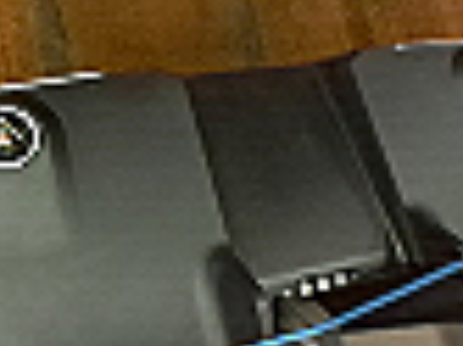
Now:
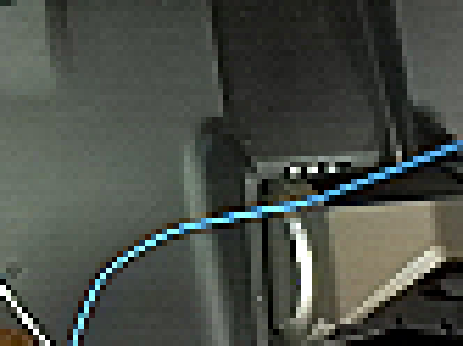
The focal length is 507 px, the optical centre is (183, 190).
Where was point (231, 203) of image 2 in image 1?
[247, 334]
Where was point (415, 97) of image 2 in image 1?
[407, 199]
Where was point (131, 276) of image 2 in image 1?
out of view
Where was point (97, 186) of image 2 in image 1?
[116, 329]
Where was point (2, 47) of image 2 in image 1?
[17, 209]
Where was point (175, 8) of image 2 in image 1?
[170, 150]
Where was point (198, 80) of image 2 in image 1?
[199, 213]
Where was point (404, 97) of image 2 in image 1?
[396, 198]
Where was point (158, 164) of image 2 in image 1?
[172, 299]
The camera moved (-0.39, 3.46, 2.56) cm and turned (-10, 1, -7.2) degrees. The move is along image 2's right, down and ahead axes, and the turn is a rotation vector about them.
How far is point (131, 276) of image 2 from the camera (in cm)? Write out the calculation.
In image 1: out of view, so can't triangulate
Estimated depth ~ 39.0 cm
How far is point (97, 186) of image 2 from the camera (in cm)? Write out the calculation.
In image 1: (116, 329)
Lens distortion: small
With the camera's turn undone = (116, 329) rotated by (10, -1, 7.2) degrees = (98, 228)
Parallax in y = 228 - 186 = 42 px
Pixels from centre = 228 - 190 = 38 px
Depth = (focal length * move down - pixels from centre * move ahead) / parallax = (507 * 3.46 - 38 * 2.56) / 42 = (1754.22 - 97.28) / 42 = 1656.94 / 42 = 39.5 cm
